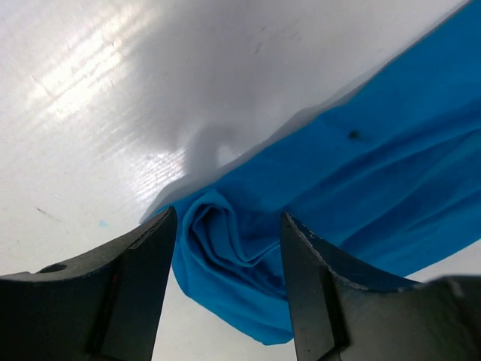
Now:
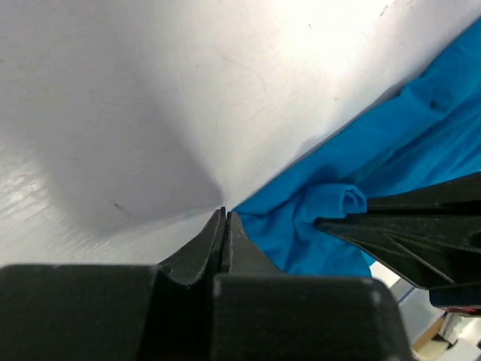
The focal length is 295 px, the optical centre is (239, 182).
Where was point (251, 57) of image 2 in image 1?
[116, 105]
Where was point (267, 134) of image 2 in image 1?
[157, 163]
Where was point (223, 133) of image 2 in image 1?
[111, 162]
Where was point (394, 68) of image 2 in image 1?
[303, 98]
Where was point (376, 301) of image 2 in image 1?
on the gripper
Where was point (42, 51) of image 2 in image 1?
out of view
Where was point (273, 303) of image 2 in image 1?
on the gripper
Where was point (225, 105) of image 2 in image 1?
[105, 141]
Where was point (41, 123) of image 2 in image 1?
out of view
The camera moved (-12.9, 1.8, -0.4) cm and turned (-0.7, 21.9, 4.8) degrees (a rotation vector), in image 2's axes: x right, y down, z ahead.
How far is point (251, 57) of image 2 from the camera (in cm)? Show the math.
In image 1: (116, 105)
Lens distortion: small
Without the rotation = (116, 105) rotated by (0.7, -21.9, -4.8) degrees = (-61, 97)
Disparity in x = -61 - 251 = -312 px
Pixels from centre = -61 - 239 = -300 px
Depth = (focal length · move right - pixels from centre · move ahead) / disparity = (295 · (-12.9) - (-300) · (-0.4)) / (-312) = (-3805.5 - 120) / (-312) = -3925.5 / (-312) = 12.6 cm
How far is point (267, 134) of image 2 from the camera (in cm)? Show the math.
In image 1: (157, 163)
Lens distortion: small
Without the rotation = (157, 163) rotated by (0.7, -21.9, -4.8) degrees = (11, 169)
Disparity in x = 11 - 267 = -256 px
Pixels from centre = 11 - 239 = -228 px
Depth = (focal length · move right - pixels from centre · move ahead) / disparity = (295 · (-12.9) - (-228) · (-0.4)) / (-256) = (-3805.5 - 91.2) / (-256) = -3896.7 / (-256) = 15.2 cm
